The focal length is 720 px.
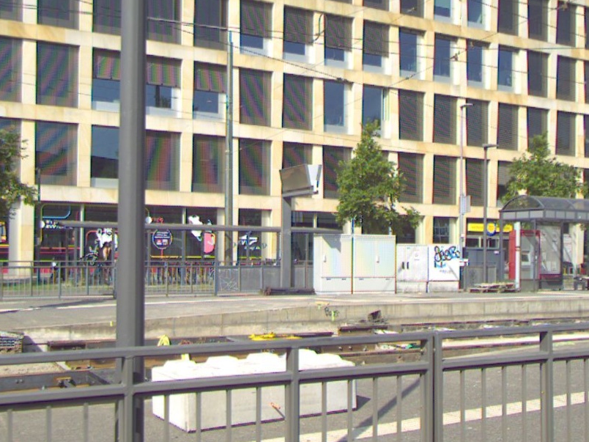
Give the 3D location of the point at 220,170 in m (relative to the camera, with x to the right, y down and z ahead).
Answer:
(-4.07, -2.65, 39.13)

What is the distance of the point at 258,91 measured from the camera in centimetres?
4052

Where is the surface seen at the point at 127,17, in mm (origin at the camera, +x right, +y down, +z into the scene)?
(-643, -746, 2743)

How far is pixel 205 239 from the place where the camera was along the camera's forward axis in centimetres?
3862

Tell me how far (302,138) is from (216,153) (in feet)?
17.4

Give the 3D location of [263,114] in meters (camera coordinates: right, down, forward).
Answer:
(-1.78, -5.72, 40.50)

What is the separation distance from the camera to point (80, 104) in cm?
3517

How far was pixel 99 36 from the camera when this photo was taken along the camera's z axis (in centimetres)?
271

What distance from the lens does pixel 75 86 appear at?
3504 cm

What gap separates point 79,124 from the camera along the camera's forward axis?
34985 millimetres

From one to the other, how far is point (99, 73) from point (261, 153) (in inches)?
1493

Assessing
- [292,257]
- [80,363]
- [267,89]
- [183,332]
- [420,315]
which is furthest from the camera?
[267,89]

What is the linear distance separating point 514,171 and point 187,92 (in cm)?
1902

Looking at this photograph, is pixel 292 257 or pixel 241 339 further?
pixel 292 257

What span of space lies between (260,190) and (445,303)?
78.0ft

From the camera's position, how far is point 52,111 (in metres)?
34.3

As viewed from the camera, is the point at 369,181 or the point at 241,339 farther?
the point at 369,181

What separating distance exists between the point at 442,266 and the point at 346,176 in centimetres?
1238

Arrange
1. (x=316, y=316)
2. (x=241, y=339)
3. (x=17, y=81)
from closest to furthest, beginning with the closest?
(x=241, y=339) → (x=316, y=316) → (x=17, y=81)

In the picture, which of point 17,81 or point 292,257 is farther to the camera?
point 17,81

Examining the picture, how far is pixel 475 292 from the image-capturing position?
2077cm

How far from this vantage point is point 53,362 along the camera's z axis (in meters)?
11.5

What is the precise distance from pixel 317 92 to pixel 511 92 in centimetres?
1542
